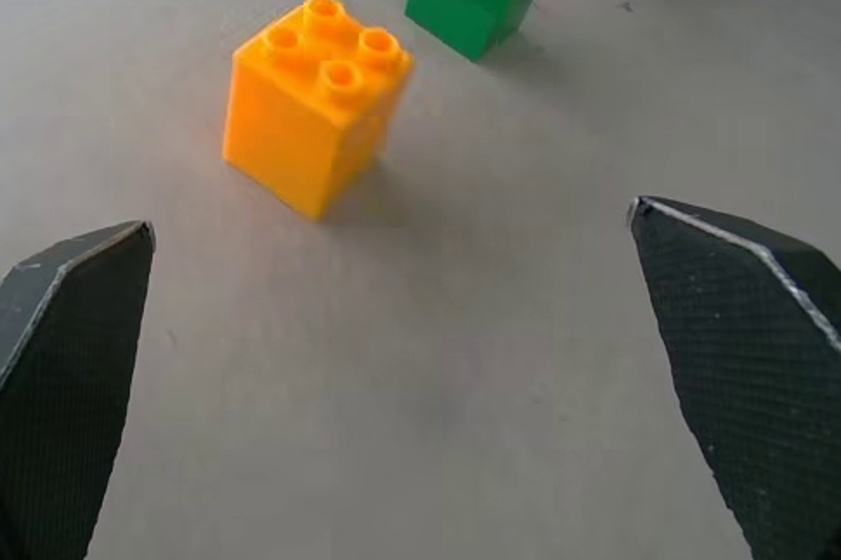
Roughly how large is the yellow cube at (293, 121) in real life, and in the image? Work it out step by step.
Real span ≈ 4.5 cm
Edge pixels: (257, 179), (358, 22)
Apparent span = √((358 - 257)² + (179 - 22)²) = 187 px
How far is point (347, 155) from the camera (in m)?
0.160
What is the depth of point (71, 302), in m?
0.073
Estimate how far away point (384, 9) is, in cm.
22.2
